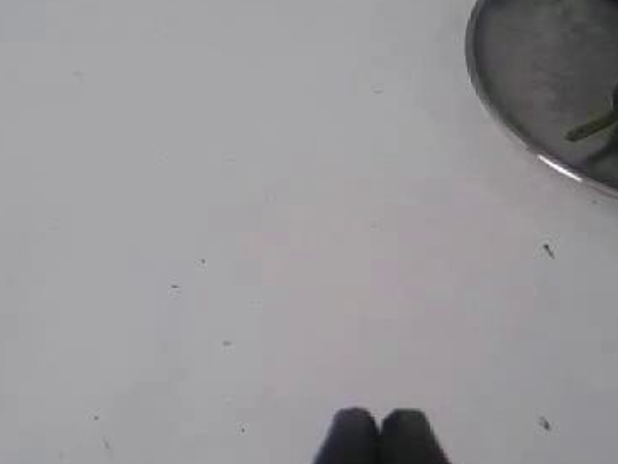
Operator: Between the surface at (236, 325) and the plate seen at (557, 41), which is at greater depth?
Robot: plate seen at (557, 41)
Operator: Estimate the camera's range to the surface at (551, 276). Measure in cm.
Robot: 28.5
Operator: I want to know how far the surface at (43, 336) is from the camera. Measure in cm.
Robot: 30.0
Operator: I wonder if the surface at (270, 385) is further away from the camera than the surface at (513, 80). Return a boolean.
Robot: False
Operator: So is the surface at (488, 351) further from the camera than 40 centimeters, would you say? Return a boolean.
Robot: False
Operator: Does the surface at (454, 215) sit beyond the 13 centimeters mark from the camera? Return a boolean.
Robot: True
